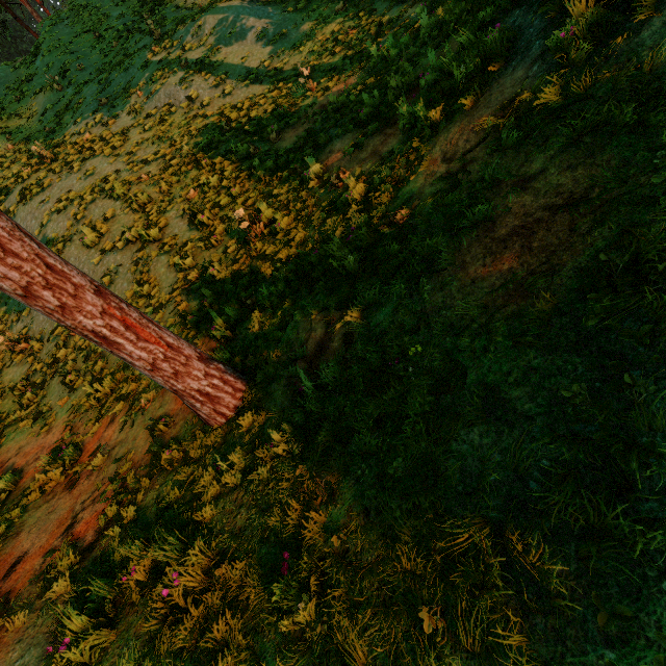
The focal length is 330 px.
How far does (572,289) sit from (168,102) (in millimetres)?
17227

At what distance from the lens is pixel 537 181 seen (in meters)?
2.73

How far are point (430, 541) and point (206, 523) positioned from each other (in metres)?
2.68

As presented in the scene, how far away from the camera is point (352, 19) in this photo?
12711 millimetres

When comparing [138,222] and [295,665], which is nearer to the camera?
[295,665]

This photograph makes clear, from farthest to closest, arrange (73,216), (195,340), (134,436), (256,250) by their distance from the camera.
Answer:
(73,216), (256,250), (195,340), (134,436)

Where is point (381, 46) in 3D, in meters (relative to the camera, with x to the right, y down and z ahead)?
(1.39, -8.22, 9.55)

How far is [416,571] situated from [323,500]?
103cm

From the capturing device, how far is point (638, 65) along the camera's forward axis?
7.98ft

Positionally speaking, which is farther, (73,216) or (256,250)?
(73,216)

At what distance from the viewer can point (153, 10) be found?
20.1 metres

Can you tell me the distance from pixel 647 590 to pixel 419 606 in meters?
1.07

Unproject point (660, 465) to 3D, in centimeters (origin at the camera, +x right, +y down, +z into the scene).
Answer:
(143, 58, 145)

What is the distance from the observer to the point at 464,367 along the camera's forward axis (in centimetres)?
249

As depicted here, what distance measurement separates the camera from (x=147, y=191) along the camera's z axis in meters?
10.9

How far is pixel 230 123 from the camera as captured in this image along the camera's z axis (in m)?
12.2

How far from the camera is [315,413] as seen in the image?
356cm

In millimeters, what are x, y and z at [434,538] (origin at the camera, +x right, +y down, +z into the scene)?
(630, 1277, 2068)

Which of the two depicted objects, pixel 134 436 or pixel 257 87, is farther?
pixel 257 87

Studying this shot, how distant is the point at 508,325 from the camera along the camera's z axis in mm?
2369

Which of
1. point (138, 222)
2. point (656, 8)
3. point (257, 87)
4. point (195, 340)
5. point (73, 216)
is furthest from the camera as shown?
point (257, 87)

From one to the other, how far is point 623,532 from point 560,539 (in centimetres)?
28

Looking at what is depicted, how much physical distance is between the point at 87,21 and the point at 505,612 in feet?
108
